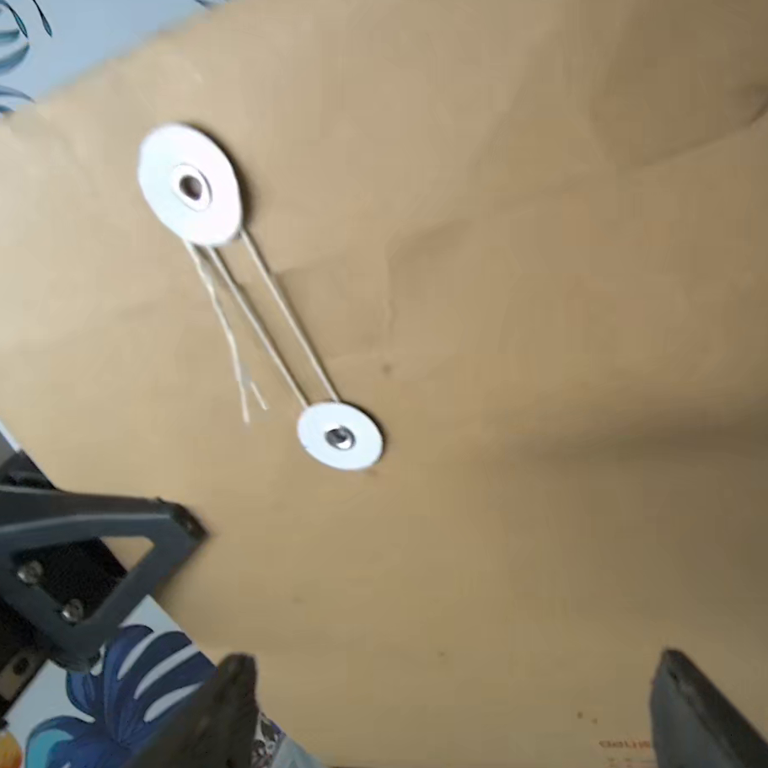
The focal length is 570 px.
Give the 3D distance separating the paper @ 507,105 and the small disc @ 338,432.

9 centimetres

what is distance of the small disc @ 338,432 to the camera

16 centimetres

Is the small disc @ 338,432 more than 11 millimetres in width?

yep

